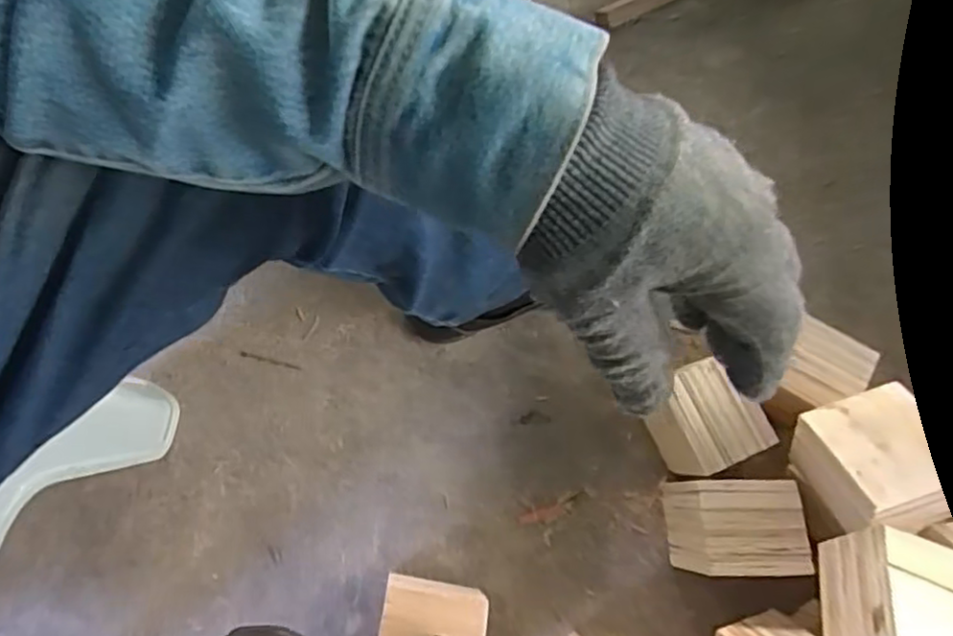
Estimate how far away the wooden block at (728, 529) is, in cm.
63.7
